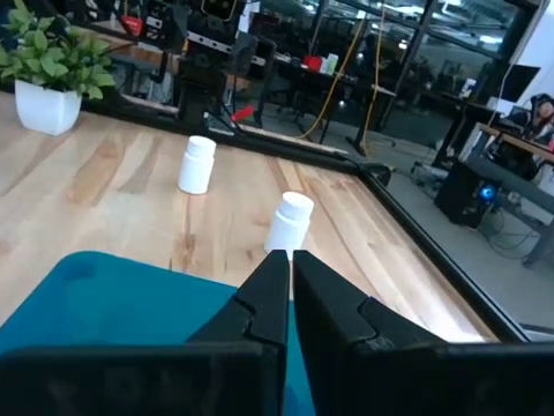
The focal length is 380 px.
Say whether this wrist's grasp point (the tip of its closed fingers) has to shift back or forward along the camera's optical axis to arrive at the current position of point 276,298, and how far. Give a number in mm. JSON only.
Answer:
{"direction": "back", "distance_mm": 36}

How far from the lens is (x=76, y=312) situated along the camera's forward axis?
0.818 feet

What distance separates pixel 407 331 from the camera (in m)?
0.062

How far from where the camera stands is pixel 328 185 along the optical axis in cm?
69.0

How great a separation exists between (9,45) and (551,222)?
334.1 centimetres

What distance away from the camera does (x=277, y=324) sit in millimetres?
64

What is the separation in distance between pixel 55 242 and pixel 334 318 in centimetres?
33.9

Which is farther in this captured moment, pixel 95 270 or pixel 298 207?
pixel 298 207

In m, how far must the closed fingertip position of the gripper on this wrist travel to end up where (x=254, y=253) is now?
0.314

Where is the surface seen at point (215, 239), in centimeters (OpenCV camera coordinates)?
(-6.9, 3.5, 41.9)

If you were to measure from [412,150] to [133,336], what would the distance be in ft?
16.231

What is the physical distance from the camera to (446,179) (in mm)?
3500

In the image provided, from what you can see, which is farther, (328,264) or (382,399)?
(328,264)

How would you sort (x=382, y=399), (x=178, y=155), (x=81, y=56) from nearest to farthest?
(x=382, y=399), (x=81, y=56), (x=178, y=155)

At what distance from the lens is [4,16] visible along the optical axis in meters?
0.582

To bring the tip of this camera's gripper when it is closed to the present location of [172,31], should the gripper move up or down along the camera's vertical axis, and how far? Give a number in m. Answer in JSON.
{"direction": "up", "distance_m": 0.248}

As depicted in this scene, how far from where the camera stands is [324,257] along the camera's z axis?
0.459m

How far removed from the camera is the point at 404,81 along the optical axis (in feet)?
14.805

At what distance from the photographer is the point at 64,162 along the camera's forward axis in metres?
0.467

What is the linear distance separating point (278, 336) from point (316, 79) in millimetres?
4044

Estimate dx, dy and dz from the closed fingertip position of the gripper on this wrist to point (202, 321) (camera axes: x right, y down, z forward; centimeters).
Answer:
(-5.9, 6.3, 15.7)

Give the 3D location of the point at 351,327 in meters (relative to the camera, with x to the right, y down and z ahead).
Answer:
(0.012, 0.020, 0.064)

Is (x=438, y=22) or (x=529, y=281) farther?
(x=438, y=22)

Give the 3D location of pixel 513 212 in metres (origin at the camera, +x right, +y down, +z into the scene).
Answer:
(1.981, 0.034, 3.216)

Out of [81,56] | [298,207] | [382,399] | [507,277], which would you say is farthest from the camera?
[507,277]

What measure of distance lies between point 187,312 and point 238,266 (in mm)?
130

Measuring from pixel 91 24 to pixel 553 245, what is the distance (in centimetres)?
332.1
